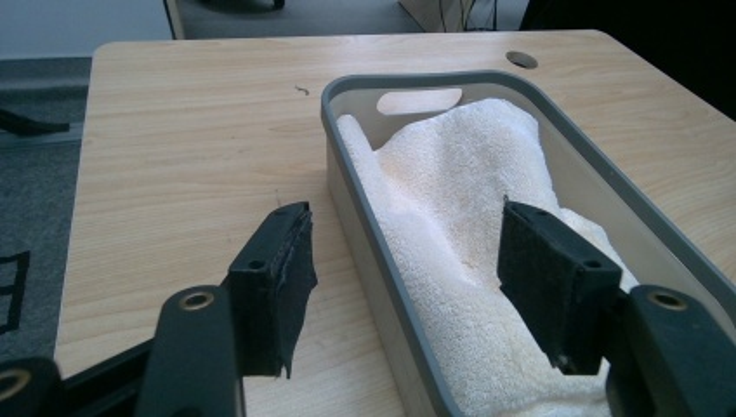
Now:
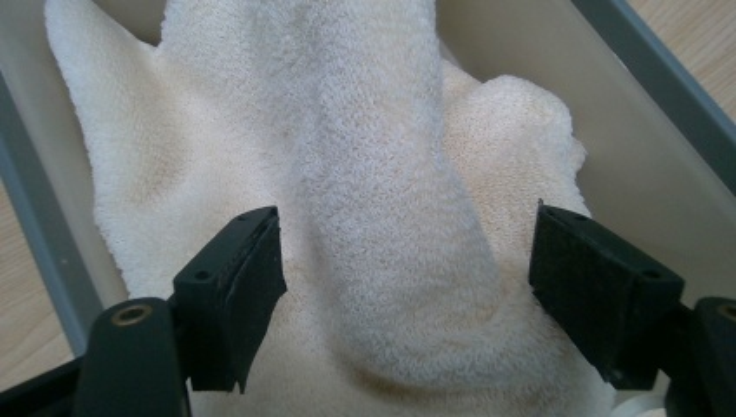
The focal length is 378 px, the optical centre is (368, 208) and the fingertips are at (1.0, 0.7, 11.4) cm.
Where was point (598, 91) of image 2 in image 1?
[619, 224]
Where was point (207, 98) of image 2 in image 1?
[402, 180]
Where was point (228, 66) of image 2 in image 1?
[424, 166]
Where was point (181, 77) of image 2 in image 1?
[390, 167]
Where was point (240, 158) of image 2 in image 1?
[422, 211]
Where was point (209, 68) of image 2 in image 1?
[412, 165]
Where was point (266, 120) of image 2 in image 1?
[444, 195]
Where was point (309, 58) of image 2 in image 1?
[486, 166]
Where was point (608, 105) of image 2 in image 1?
[625, 231]
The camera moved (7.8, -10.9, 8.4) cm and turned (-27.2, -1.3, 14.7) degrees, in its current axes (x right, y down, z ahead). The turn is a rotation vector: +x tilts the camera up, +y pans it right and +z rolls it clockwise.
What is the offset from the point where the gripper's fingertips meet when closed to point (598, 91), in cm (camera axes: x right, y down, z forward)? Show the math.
In image 1: (619, 224)
Lens distortion: small
Without the rotation = (619, 224) rotated by (27.2, 1.3, -14.7) degrees = (640, -47)
Parallax in y = -47 − 91 = -138 px
Pixels from centre = -47 − 208 = -255 px
Depth = (focal length × move down − pixels from centre × move ahead) ÷ parallax = (378 × (-10.9) − (-255) × 8.4) ÷ (-138) = (-4120.2 − (-2142)) ÷ (-138) = -1978.2 ÷ (-138) = 14.3 cm
Right of the camera = (x − centre x) × depth ÷ focal length = (598 − 368) × 14.3 ÷ 378 = 8.7 cm
Down from the camera = (y − centre y) × depth ÷ focal length = (91 − 208) × 14.3 ÷ 378 = -4.4 cm
Offset = (right, down, depth) − fingertips = (8.7, -4.4, 14.3) − (1.0, 0.7, 11.4) = (7.7, -5.1, 2.9) cm
Between the fingers? no
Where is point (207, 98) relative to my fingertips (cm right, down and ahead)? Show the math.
In image 1: (402, 180)
Lens distortion: small
Without the rotation = (402, 180) rotated by (27.2, 1.3, -14.7) degrees = (382, -32)
Parallax in x = 382 − 207 = 175 px
Pixels from centre = 382 − 368 = 14 px
Depth = (focal length × move right − pixels from centre × move ahead) ÷ parallax = (378 × 7.8 − 14 × 8.4) ÷ 175 = (2948.4 − 117.6) ÷ 175 = 2830.8 ÷ 175 = 16.2 cm
Right of the camera = (x − centre x) × depth ÷ focal length = (207 − 368) × 16.2 ÷ 378 = -6.9 cm
Down from the camera = (y − centre y) × depth ÷ focal length = (98 − 208) × 16.2 ÷ 378 = -4.7 cm
Offset = (right, down, depth) − fingertips = (-6.9, -4.7, 16.2) − (1.0, 0.7, 11.4) = (-7.9, -5.4, 4.8) cm
Between the fingers? no
